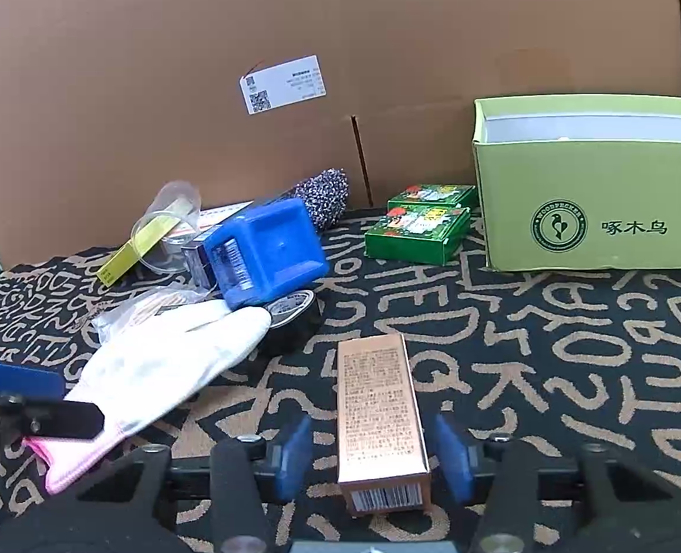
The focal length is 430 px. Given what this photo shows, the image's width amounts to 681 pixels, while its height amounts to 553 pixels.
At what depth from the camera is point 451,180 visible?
1.314 feet

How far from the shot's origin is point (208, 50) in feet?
1.22

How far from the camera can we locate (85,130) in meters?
0.44

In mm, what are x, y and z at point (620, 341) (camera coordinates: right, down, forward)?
(143, 31, 188)

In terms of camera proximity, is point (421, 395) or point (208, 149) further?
point (208, 149)

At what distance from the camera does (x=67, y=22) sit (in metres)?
0.37

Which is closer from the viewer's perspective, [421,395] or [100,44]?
[421,395]

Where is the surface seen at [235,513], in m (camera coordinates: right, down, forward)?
(-0.018, 0.039, 0.063)

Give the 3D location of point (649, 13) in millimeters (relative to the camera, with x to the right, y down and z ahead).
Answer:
(273, -252, 269)

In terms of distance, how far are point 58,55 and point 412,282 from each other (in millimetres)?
487

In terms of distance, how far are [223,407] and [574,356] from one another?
0.18 m

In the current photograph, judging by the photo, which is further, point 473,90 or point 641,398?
point 473,90

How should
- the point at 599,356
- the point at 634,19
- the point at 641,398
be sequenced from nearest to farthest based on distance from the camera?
the point at 641,398, the point at 599,356, the point at 634,19

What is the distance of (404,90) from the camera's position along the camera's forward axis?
36.5 centimetres

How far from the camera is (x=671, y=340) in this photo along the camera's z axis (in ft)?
0.58

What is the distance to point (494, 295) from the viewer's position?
0.814 ft

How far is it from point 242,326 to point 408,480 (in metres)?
0.13

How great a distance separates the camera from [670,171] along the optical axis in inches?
7.66

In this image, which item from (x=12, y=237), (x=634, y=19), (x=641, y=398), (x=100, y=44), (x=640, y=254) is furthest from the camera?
(x=12, y=237)

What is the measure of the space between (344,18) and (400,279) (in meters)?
0.24

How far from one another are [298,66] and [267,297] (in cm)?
23.6

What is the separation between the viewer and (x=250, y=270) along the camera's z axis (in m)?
0.26

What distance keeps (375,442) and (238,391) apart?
114mm
